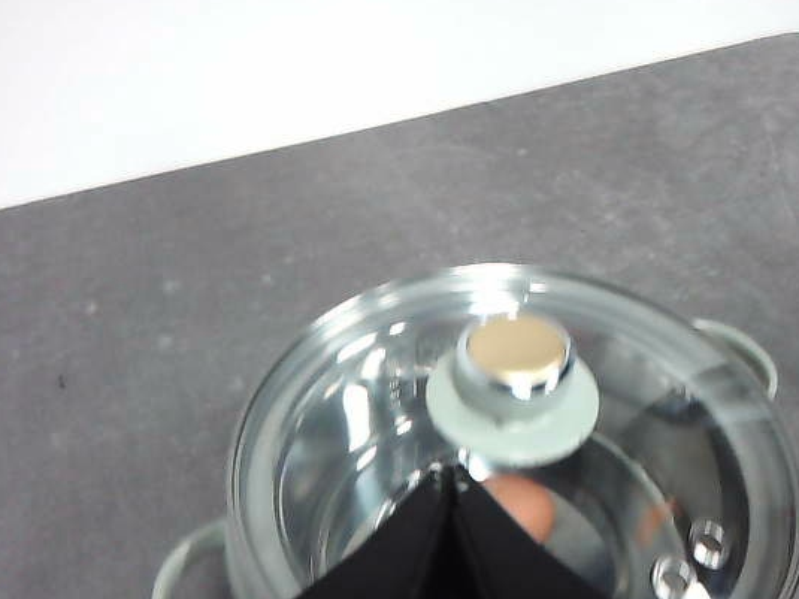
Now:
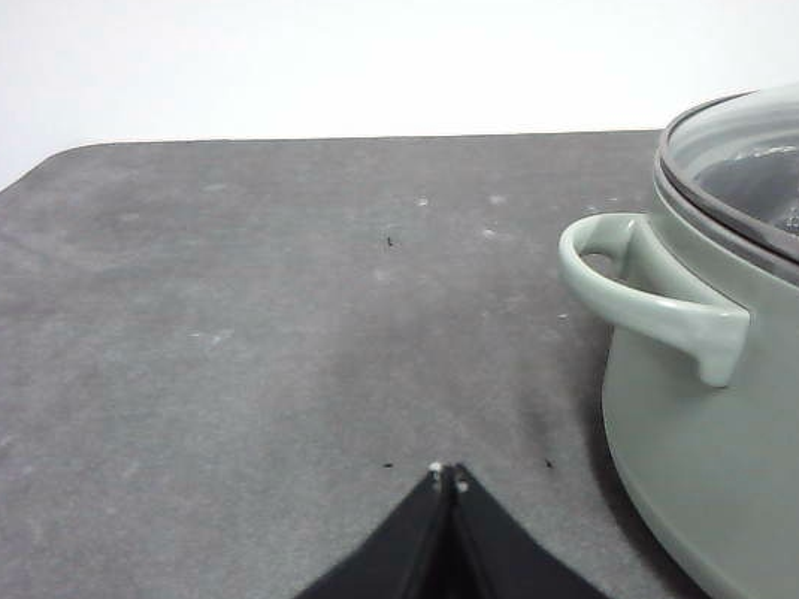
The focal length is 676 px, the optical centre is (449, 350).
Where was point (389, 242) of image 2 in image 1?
[61, 382]
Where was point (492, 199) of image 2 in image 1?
[166, 284]
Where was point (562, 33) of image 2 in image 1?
[201, 62]
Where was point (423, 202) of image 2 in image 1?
[92, 308]
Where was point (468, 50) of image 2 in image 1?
[102, 95]
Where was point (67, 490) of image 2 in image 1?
out of view
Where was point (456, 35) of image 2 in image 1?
[83, 82]
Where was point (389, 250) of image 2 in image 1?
[62, 395]
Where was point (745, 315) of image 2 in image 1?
out of view
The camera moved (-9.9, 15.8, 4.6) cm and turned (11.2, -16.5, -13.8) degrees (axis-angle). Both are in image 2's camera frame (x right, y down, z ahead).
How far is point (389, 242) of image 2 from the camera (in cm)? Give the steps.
In image 1: (61, 382)
Lens distortion: small
Without the rotation = (61, 382) rotated by (-11.2, 16.5, 13.8) degrees = (272, 442)
Disparity in y = 442 − 242 = 200 px
Pixels from centre = 442 − 350 = 92 px
Depth = (focal length × move down − pixels from centre × move ahead) ÷ disparity = (676 × 15.8 − 92 × 4.6) ÷ 200 = (10680.8 − 423.2) ÷ 200 = 10257.6 ÷ 200 = 51.3 cm
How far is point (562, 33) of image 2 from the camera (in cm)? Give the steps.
In image 1: (201, 62)
Lens distortion: small
Without the rotation = (201, 62) rotated by (-11.2, 16.5, 13.8) degrees = (465, 194)
Disparity in y = 194 − 33 = 161 px
Pixels from centre = 194 − 350 = -156 px
Depth = (focal length × move down − pixels from centre × move ahead) ÷ disparity = (676 × 15.8 − (-156) × 4.6) ÷ 161 = (10680.8 − (-717.6)) ÷ 161 = 11398.4 ÷ 161 = 70.8 cm
